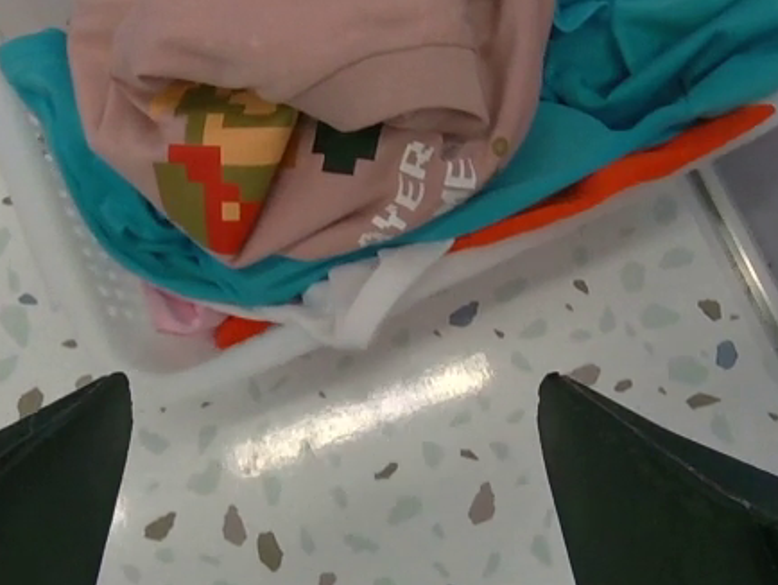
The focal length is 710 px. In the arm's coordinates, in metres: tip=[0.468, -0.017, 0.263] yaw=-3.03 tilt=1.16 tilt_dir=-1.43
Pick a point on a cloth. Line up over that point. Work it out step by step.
Cloth: pixel (402, 117)
Going straight down, the gripper lands at: (362, 466)
Error right in the picture ≈ 0.018 m
Error up in the picture ≈ 0.111 m
Picture right, in the arm's axes = (cos(yaw), sin(yaw)) = (cos(-3.03), sin(-3.03)) = (-0.994, -0.111)
Picture up, in the arm's axes = (-sin(yaw), cos(yaw)) = (0.111, -0.994)
Move = error right × picture right + error up × picture up = 0.018 × (-0.994, -0.111) + 0.111 × (0.111, -0.994) = (-0.006, -0.112) m
Target = tip + move = (0.468, -0.017) + (-0.006, -0.112) = (0.462, -0.129) m
Length of the move = √((-0.006)² + (-0.112)²) = 0.112 m
Lined up before moving (within 0.02 m)? 0.112 ≥ 0.02, so no
